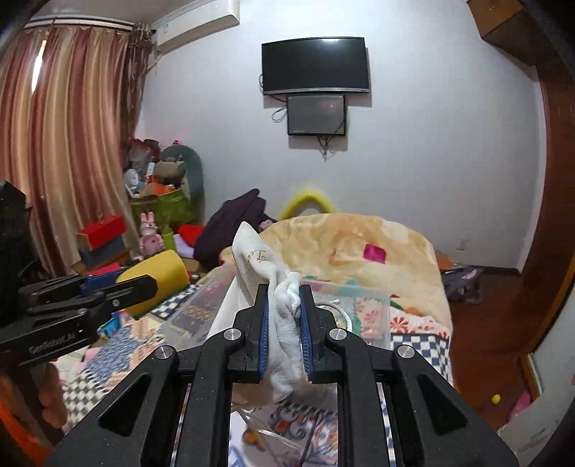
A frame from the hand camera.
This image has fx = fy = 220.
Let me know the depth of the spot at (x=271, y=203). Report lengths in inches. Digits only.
67.4
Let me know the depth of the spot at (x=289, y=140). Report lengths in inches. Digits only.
58.1
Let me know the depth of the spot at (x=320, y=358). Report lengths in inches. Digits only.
2.7
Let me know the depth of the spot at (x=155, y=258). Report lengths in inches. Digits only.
6.7
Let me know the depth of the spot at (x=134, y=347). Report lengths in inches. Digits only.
10.8
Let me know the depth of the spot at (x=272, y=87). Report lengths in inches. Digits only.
50.4
